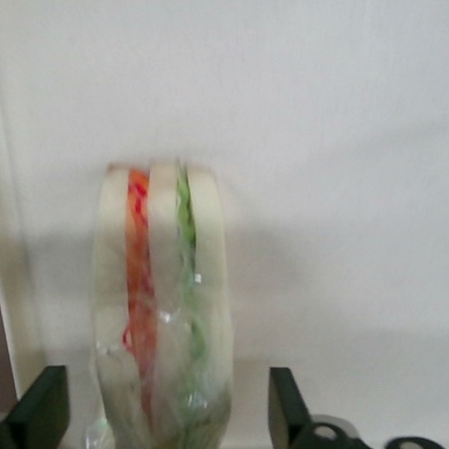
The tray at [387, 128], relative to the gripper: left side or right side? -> It's right for the tray at [387, 128].
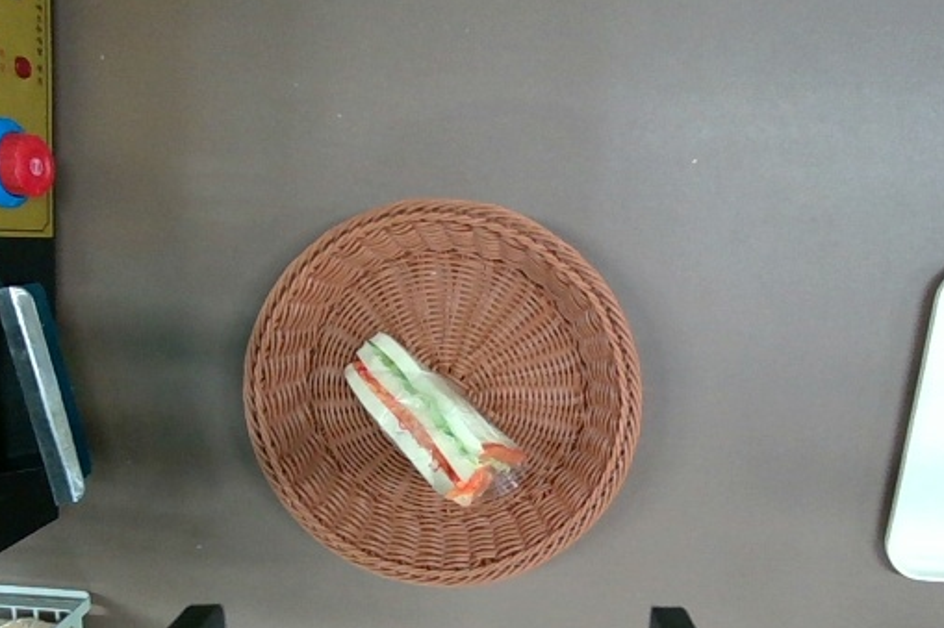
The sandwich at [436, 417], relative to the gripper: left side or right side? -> It's left for the sandwich at [436, 417].
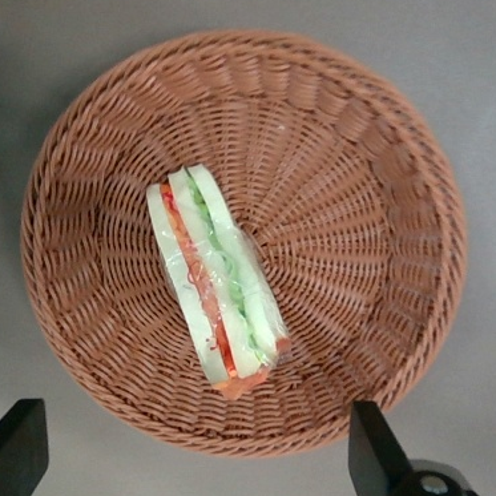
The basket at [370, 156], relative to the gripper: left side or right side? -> It's right for the basket at [370, 156].
